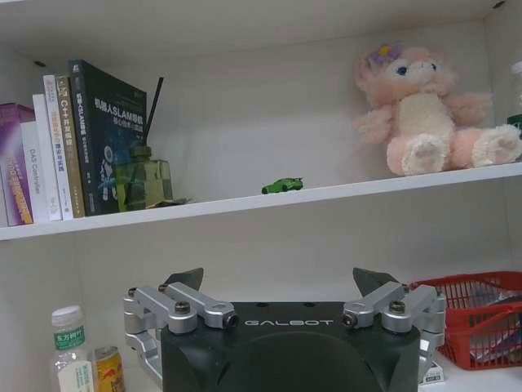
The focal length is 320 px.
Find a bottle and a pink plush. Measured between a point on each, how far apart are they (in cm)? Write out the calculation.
Bottle: at (143, 185), depth ≈ 58.4 cm
Pink plush: at (426, 126), depth ≈ 56.2 cm
Offset in the image plane ≈ 51.7 cm
Depth offset = 58.4 - 56.2 = 2.2 cm
Straight-line distance = √(offset in the image plane² + depth offset²) = √(51.7² + 2.2²) = 51.7 cm
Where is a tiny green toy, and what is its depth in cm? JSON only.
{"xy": [285, 184], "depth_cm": 55.4}
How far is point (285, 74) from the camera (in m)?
0.70
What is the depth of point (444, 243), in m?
0.71
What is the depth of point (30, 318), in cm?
55.6
